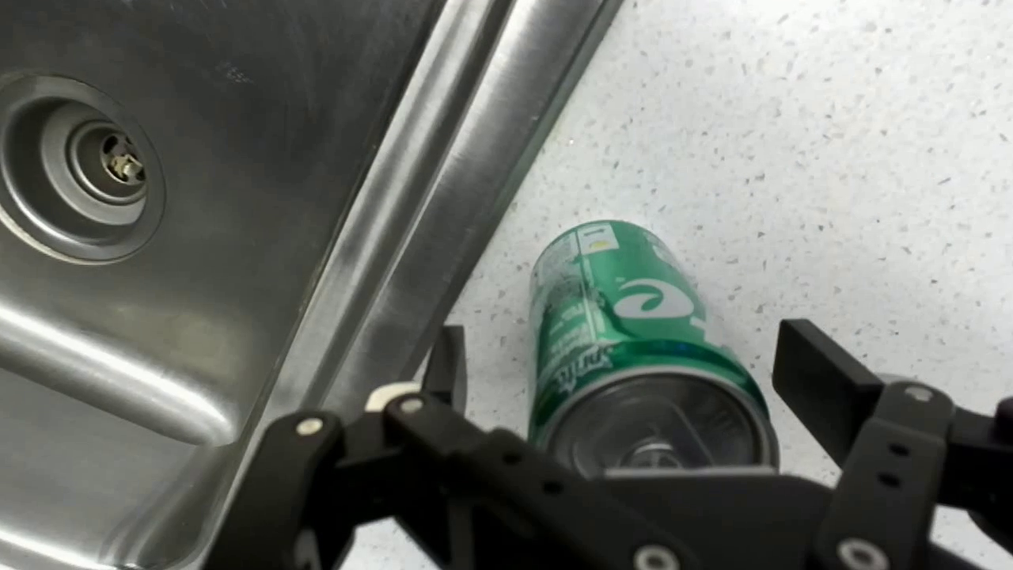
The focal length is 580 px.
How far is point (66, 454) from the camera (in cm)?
34.3
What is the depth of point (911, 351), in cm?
24.3
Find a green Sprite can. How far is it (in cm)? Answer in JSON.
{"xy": [645, 393], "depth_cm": 13.3}
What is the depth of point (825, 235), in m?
0.23
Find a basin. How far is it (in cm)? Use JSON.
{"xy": [269, 151], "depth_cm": 33.0}
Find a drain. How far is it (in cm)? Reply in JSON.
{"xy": [82, 188], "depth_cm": 35.6}
